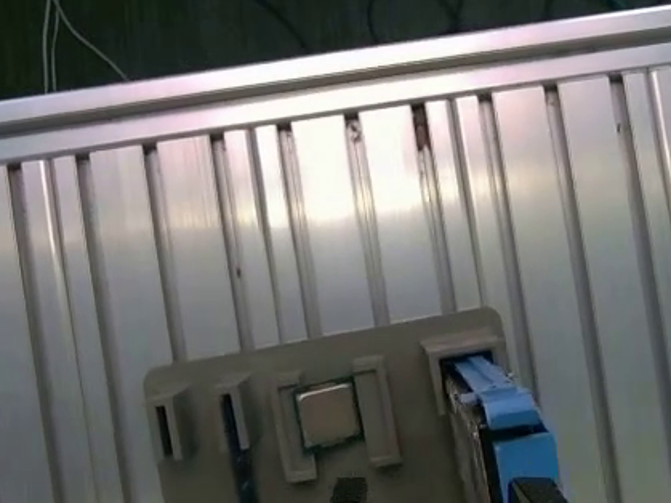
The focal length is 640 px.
Tallying items from right to left across the image, does the disk get tallied before the chip at <325, 415>? Answer: yes
If this photo were flipped horizontally, left to right, would the chip at <325, 415> be on the right or left side of the disk? Answer: right
Would the disk need a longer hook than the chip at <325, 415> to pull it in to the camera? Answer: no
Switching sharp focus from the chip at <325, 415> to the disk, should the focus distance move nearer or farther? Answer: nearer
